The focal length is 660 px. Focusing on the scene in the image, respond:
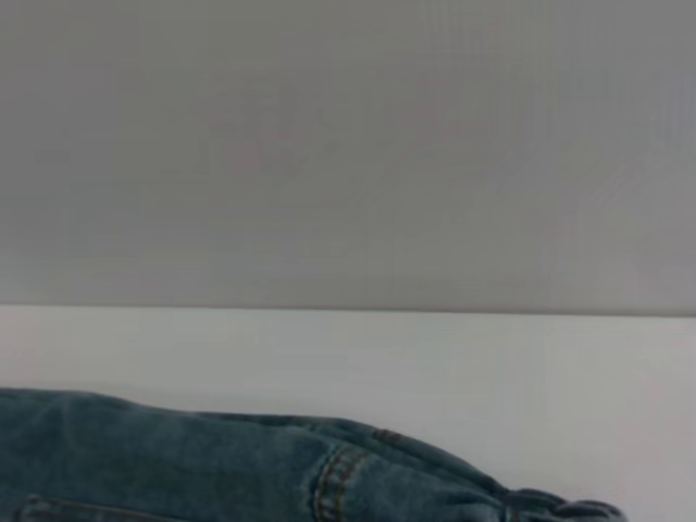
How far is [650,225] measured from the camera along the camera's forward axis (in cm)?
27.9

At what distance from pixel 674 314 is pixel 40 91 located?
0.976 ft

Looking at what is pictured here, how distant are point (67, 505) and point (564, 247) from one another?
0.781ft

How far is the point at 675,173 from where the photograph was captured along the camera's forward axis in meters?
0.261

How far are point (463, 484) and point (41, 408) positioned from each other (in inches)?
7.70

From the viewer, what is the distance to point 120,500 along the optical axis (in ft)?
0.882

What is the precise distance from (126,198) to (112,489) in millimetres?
133

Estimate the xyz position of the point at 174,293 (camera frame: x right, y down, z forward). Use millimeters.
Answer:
(-99, 17, 361)

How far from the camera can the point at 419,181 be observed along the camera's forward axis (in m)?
0.282

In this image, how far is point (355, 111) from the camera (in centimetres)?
26.4

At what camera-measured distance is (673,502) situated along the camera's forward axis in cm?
23.6

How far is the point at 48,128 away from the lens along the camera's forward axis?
0.970 ft

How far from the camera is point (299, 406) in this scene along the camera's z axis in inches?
11.79

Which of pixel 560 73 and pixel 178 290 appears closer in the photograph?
pixel 560 73

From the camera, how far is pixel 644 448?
0.255 m

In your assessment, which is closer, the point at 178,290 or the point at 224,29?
the point at 224,29

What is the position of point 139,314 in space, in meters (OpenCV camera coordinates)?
(-0.121, 0.029, 0.371)

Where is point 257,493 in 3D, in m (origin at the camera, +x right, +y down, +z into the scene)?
(-0.036, 0.085, 0.246)

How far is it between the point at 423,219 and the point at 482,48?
3.26 inches

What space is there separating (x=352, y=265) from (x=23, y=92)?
0.163 metres
